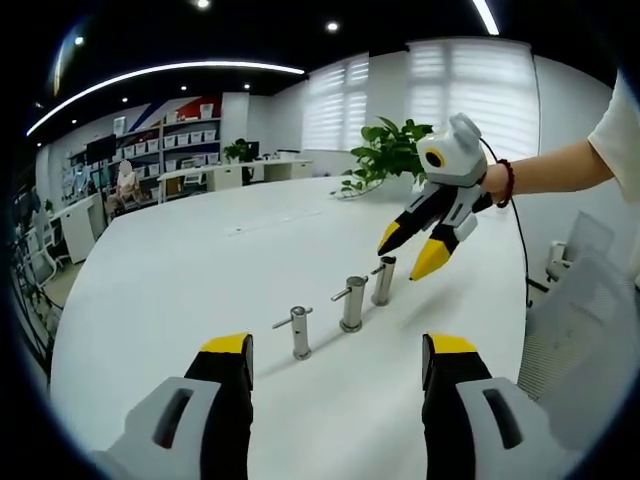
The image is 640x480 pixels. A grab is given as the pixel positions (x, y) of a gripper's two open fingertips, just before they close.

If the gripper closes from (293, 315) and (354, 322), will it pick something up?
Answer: No

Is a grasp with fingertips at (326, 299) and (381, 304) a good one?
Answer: Yes

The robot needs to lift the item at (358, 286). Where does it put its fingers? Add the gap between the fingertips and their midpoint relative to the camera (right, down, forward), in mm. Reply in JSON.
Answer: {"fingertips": [[337, 288], [364, 323]], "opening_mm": 63, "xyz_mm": [16, 65, 220]}

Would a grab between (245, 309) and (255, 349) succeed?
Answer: No

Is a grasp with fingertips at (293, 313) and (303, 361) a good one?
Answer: Yes

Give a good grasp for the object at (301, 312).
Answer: [[282, 328], [317, 341]]

